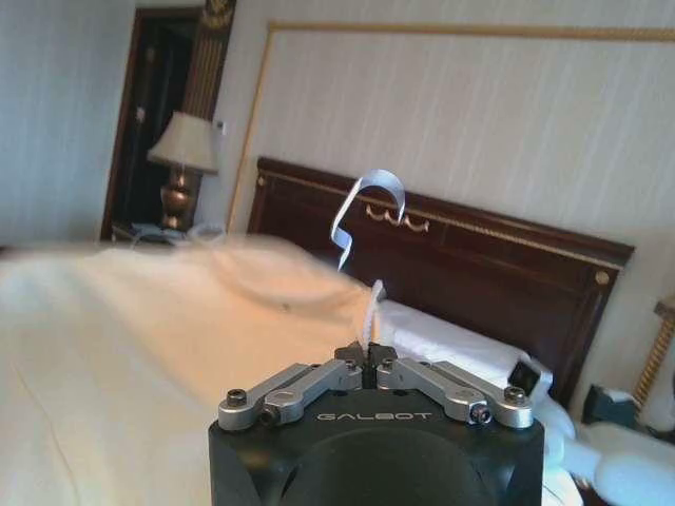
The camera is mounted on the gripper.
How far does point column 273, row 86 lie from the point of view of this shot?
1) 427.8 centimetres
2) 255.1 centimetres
2)
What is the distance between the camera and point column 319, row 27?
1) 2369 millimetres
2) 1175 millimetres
1)
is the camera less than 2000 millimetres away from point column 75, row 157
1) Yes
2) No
2)
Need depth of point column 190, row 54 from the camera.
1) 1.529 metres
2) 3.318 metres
2)
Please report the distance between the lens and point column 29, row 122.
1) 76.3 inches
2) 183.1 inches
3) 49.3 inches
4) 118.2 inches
4)
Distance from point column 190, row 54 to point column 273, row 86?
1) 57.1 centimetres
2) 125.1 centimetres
2)
